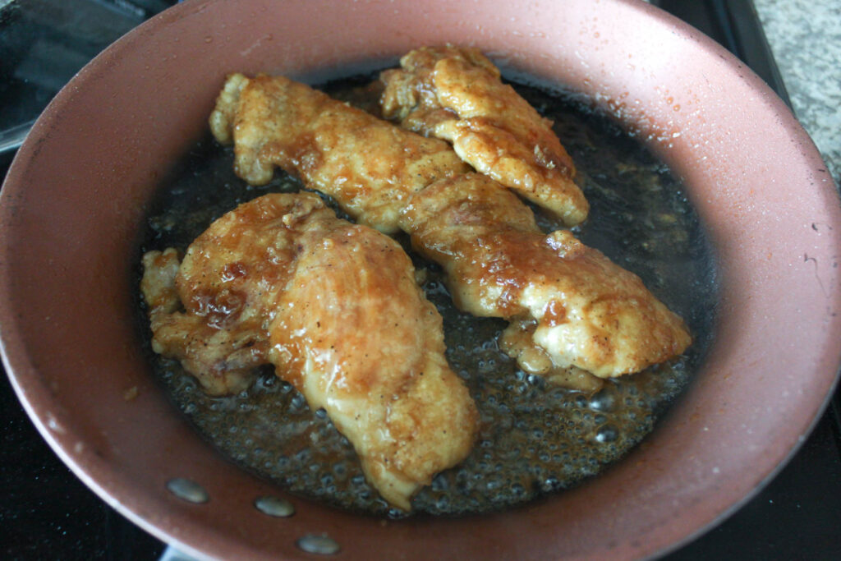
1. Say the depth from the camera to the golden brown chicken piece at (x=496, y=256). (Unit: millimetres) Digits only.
265
